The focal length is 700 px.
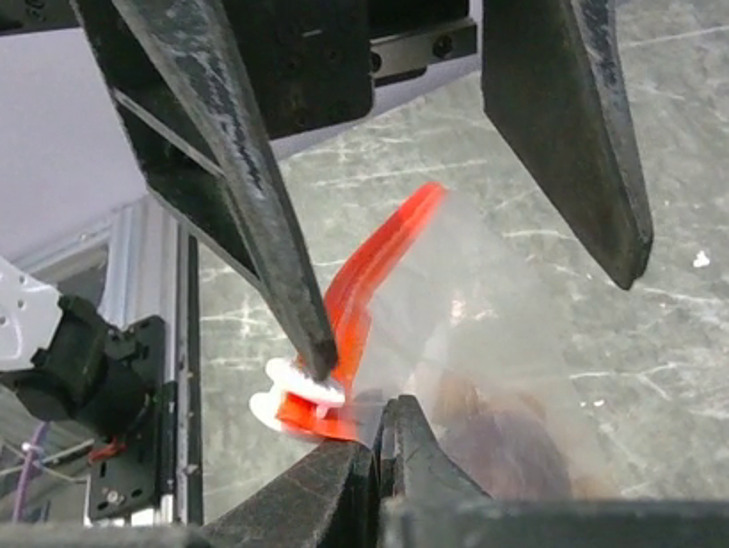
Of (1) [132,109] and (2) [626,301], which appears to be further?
(2) [626,301]

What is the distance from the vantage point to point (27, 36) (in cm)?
69.1

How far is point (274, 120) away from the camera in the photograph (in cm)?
17.7

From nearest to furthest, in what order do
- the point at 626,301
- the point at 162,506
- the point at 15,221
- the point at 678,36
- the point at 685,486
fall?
the point at 685,486 → the point at 626,301 → the point at 162,506 → the point at 678,36 → the point at 15,221

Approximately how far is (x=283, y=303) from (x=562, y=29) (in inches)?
2.89

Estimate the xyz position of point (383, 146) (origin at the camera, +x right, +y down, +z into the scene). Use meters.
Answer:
(0.020, -0.130, 0.732)

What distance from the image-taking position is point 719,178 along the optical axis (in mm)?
539

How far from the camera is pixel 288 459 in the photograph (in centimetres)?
56.0

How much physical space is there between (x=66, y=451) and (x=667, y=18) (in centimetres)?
70.0

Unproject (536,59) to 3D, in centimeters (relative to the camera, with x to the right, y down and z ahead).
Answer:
(3.5, -4.4, 14.5)

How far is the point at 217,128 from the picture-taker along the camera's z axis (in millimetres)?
122

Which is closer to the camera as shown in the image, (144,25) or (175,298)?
(144,25)

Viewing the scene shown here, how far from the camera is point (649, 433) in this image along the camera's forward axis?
44.9 cm

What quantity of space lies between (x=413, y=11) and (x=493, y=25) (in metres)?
0.02

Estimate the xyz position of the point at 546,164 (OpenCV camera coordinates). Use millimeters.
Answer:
(40, -24, 154)

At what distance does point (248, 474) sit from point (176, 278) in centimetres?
25.8

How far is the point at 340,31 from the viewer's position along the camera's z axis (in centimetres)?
16.5

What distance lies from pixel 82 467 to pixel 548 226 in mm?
474

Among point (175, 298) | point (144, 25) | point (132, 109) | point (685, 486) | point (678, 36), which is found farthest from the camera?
point (175, 298)

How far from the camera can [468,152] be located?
0.68 m

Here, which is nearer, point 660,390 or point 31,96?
point 660,390

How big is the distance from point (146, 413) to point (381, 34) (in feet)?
1.76

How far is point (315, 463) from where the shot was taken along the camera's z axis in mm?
100
